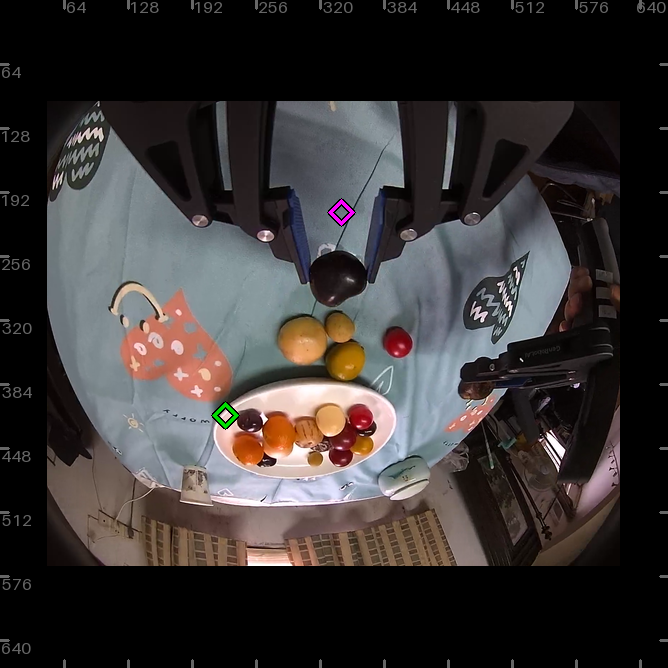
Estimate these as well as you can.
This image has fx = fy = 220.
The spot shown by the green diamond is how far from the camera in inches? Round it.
9 inches.

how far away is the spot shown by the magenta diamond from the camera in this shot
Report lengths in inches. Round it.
Depth: 6 inches.

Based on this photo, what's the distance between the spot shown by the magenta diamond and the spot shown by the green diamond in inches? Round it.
roughly 10 inches

